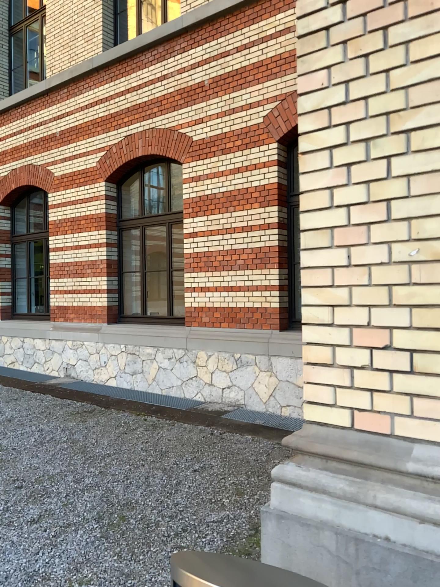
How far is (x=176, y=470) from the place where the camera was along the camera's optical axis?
13.4ft

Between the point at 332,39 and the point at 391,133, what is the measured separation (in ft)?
1.39

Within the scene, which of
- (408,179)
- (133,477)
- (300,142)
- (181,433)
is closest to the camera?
(408,179)

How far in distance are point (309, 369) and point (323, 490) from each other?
0.41 meters

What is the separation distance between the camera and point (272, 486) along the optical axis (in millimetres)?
1739

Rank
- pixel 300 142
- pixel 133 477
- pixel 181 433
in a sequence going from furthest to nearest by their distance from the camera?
pixel 181 433 > pixel 133 477 > pixel 300 142

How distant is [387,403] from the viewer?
1.57m

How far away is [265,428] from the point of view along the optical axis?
484 centimetres

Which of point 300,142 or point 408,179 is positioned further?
point 300,142

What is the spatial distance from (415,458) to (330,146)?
1.06 m

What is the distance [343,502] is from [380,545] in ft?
0.52

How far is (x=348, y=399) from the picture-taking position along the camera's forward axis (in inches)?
65.3

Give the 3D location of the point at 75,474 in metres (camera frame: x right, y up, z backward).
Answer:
(-1.20, -1.57, -4.03)

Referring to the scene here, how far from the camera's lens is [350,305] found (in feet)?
5.45

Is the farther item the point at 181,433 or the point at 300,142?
the point at 181,433

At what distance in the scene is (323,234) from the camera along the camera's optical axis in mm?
1722

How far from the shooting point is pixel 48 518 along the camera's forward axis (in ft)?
10.9

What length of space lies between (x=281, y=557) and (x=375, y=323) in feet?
2.87

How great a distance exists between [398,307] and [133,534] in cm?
243

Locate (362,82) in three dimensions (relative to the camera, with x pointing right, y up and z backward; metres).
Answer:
(0.48, 0.69, -1.61)

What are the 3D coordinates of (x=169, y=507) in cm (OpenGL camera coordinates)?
(-35, -157, -343)

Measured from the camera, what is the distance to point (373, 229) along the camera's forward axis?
63.1 inches
